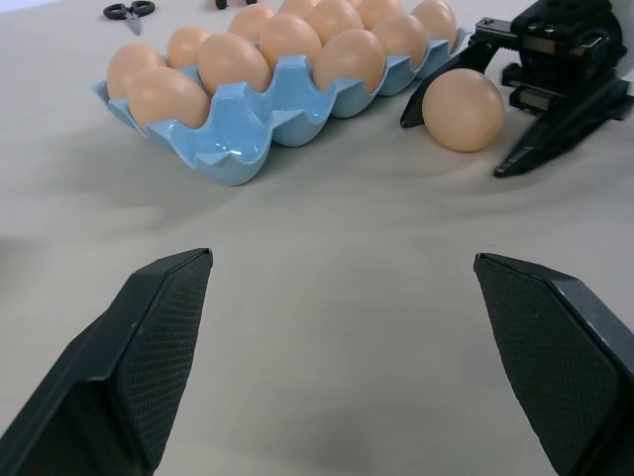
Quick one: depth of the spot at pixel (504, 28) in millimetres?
Around 230 mm.

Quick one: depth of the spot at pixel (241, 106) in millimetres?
Around 220 mm.

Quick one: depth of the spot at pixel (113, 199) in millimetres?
Around 229 mm.

